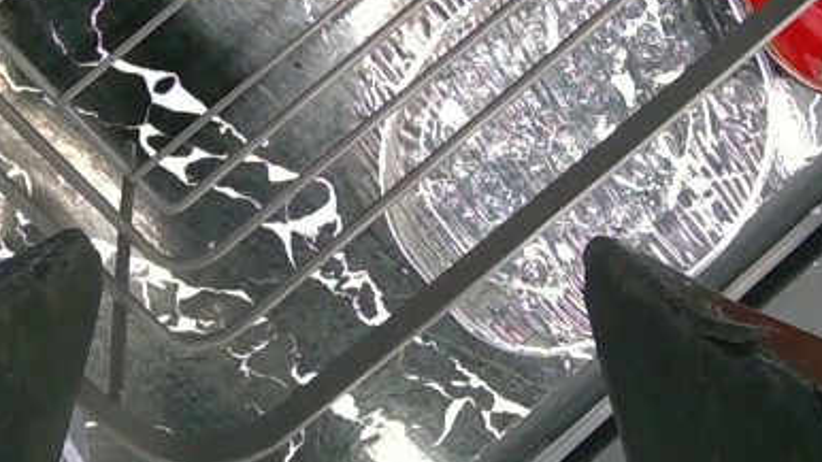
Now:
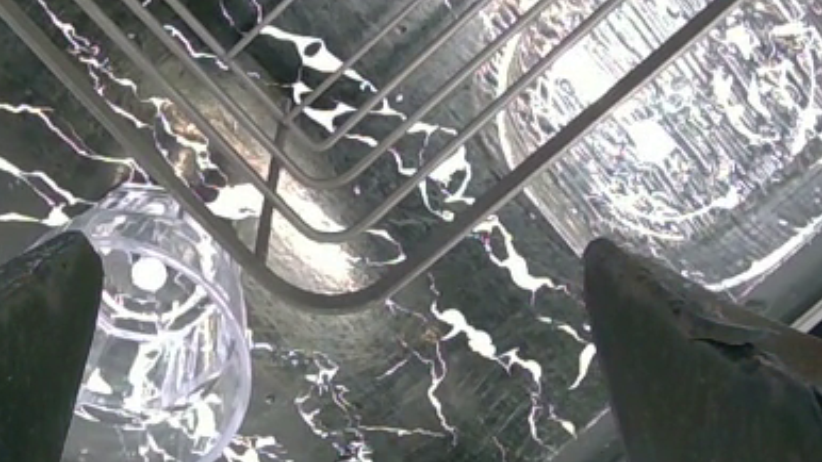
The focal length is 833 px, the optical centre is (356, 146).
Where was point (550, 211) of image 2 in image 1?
[424, 265]
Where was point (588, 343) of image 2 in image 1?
[455, 397]
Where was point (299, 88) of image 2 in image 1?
[146, 130]
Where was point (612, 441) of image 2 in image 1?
out of view
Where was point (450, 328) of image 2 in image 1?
hidden
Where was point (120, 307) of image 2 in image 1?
out of view
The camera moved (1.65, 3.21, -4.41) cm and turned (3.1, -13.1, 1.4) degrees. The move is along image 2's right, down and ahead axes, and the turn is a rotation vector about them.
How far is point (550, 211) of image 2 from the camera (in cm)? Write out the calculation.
In image 1: (424, 265)
Lens distortion: small
Corrected for the turn = (424, 265) rotated by (-3.1, 13.1, -1.4) degrees = (628, 314)
Parallax in y = 314 − 211 = 103 px
Pixels from centre = 314 − 146 = 168 px
Depth = (focal length × move down − pixels from centre × move ahead) / parallax = (833 × 3.21 − 168 × (-4.41)) / 103 = (2673.93 − (-740.88)) / 103 = 3414.81 / 103 = 33.2 cm
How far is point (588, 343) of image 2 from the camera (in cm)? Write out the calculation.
In image 1: (455, 397)
Lens distortion: small
Corrected for the turn = (455, 397) rotated by (-3.1, 13.1, -1.4) degrees = (668, 458)
Parallax in y = 458 − 343 = 115 px
Pixels from centre = 458 − 146 = 312 px
Depth = (focal length × move down − pixels from centre × move ahead) / parallax = (833 × 3.21 − 312 × (-4.41)) / 115 = (2673.93 − (-1375.92)) / 115 = 4049.85 / 115 = 35.2 cm
